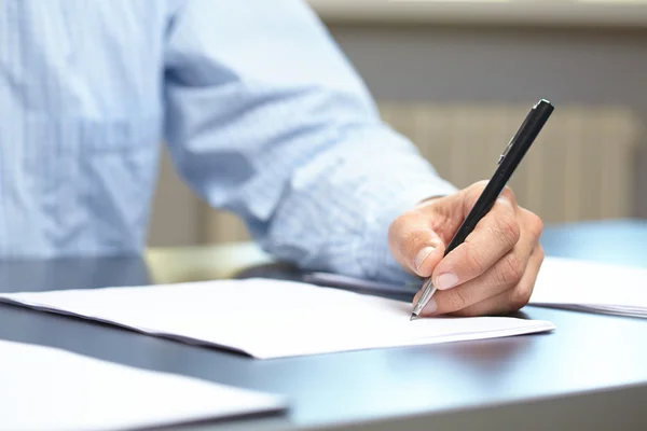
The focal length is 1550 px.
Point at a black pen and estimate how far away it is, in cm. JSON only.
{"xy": [494, 185], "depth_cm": 81.3}
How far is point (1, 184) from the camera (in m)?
1.138
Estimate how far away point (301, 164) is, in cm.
112.6
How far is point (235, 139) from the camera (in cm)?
115.3
